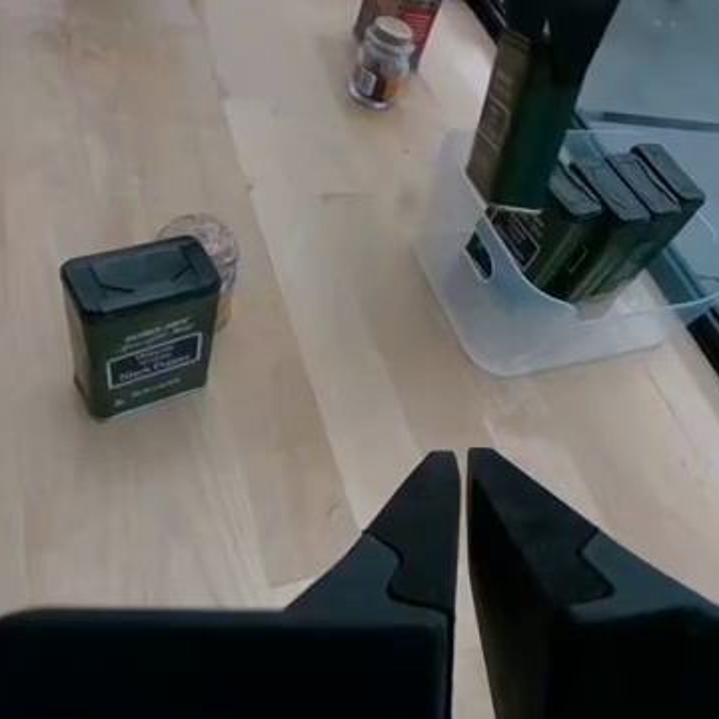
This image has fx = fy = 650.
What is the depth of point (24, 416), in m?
0.295
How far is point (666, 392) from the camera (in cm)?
44.3
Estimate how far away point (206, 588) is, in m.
0.278
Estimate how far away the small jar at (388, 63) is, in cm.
50.0
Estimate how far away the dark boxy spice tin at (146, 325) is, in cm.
25.9
